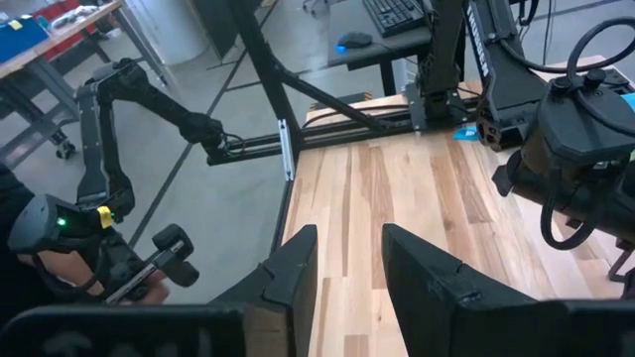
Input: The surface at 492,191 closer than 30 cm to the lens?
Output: no
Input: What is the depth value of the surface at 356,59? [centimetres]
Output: 105.8 cm
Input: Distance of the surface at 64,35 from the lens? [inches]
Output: 119.1 in
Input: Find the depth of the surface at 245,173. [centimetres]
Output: 244.5 cm
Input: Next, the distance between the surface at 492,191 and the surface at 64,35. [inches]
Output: 153.9 in
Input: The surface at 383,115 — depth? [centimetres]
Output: 86.5 cm
